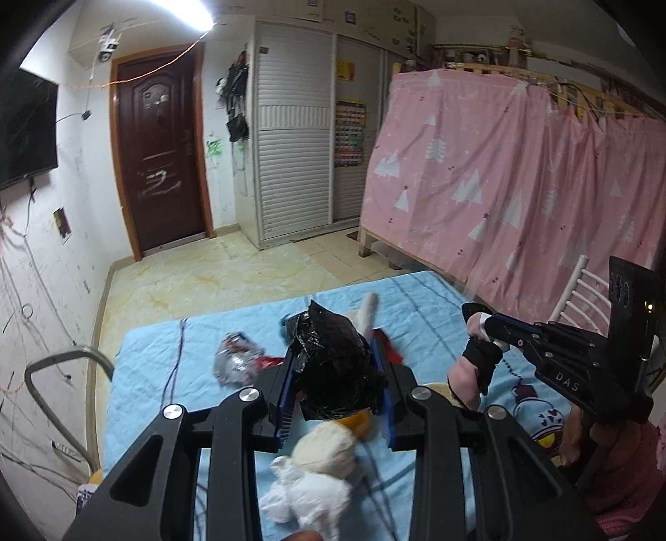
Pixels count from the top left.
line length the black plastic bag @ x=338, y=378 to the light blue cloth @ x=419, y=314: 324 millimeters
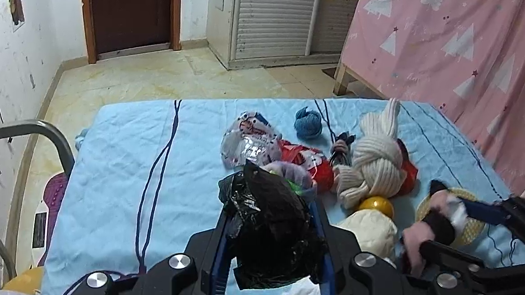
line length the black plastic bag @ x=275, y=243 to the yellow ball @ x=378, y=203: 165 millimeters
